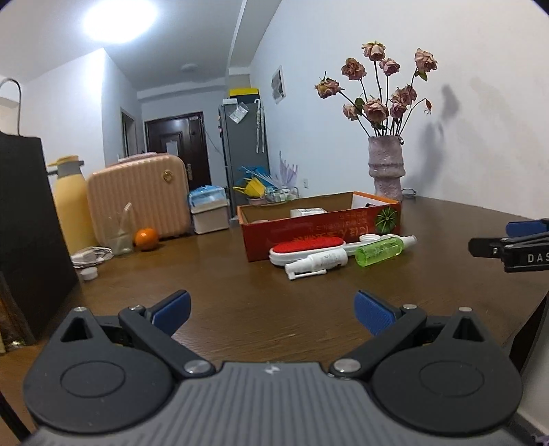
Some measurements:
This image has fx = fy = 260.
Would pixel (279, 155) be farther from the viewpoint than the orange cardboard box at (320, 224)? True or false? true
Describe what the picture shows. A brown surface holds a vase of dried-looking flowers, a reddish open box, a pinkish-tan case and various smaller items, with white walls and a dark door behind and black gripper parts in the foreground.
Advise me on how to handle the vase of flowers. Hold the vase steady by its body and keep it upright, taking care not to knock the tall, thin stems.
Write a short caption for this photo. Assorted objects sit on a brown surface in a white-walled room, seen past a pair of black gripper pads.
